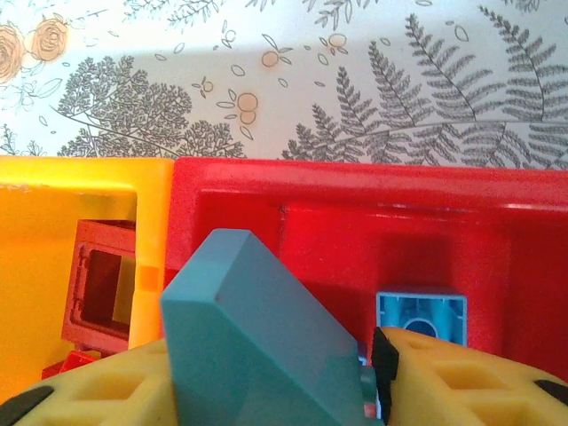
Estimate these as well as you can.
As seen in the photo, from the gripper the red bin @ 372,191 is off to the right.
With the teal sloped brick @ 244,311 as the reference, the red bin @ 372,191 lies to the right in the picture.
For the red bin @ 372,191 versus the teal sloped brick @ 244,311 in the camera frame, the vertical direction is up.
